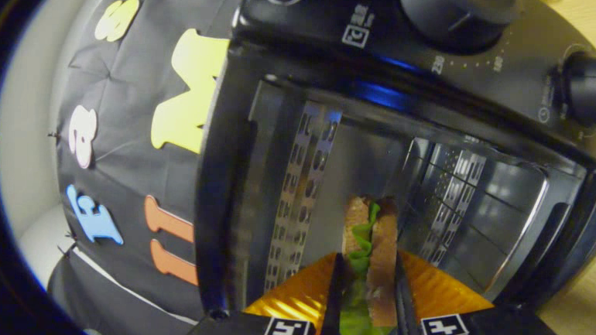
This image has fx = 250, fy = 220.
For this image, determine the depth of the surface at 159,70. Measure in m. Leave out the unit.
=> 0.582
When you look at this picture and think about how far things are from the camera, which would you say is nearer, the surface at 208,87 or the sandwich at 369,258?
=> sandwich at 369,258
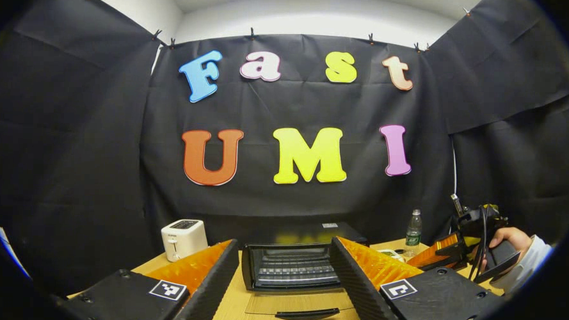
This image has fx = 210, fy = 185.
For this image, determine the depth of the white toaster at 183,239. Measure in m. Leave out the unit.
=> 0.572
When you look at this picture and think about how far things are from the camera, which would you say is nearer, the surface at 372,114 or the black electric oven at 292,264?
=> black electric oven at 292,264
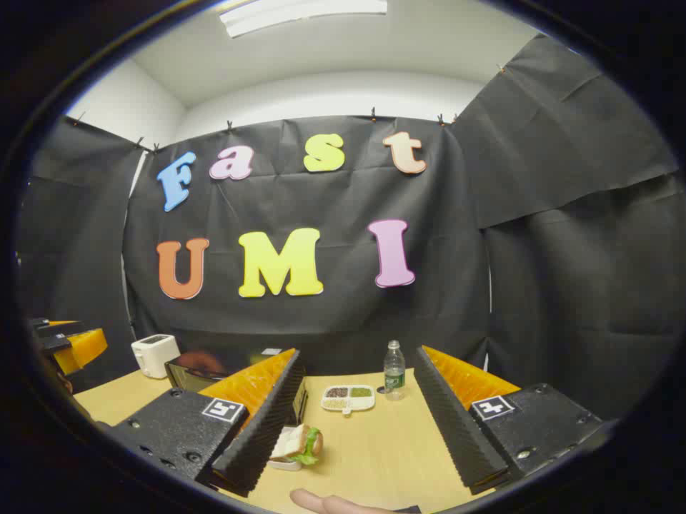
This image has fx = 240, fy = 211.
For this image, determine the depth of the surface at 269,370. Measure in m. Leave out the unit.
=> 0.112
